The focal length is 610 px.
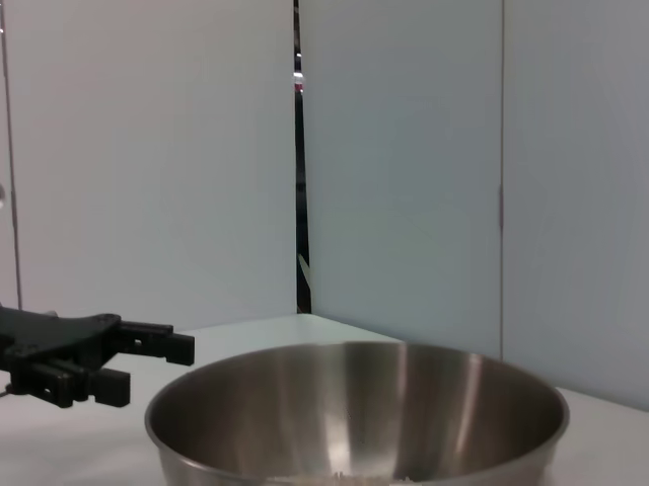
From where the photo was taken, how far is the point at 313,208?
977 mm

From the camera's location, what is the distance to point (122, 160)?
0.84 metres

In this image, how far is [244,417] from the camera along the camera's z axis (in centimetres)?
41.7

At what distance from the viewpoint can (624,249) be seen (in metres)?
0.56

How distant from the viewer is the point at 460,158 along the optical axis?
27.88 inches

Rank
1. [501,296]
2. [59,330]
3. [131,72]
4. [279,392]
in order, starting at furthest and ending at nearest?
[131,72] > [501,296] > [279,392] > [59,330]

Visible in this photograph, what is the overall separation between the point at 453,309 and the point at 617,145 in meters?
0.28

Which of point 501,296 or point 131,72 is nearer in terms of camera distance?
point 501,296

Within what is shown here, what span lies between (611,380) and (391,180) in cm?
36.1

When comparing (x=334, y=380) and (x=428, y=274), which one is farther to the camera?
(x=428, y=274)

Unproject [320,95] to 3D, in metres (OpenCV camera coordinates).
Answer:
(-0.016, -0.223, 0.918)

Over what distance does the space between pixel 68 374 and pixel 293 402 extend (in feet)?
0.54

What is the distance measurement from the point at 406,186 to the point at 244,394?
437 mm

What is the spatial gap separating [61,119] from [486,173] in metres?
0.53

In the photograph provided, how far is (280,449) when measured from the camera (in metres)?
0.42

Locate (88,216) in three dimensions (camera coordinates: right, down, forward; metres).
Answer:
(-0.322, -0.038, 0.822)

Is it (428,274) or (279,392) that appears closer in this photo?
(279,392)

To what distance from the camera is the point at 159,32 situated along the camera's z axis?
33.14 inches

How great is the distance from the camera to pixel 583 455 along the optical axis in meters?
0.48

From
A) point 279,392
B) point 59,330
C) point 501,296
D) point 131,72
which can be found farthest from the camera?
point 131,72

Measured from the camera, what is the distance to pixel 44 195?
2.589ft

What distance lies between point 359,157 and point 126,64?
0.34m

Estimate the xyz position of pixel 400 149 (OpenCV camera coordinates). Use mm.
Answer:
(89, -123, 791)
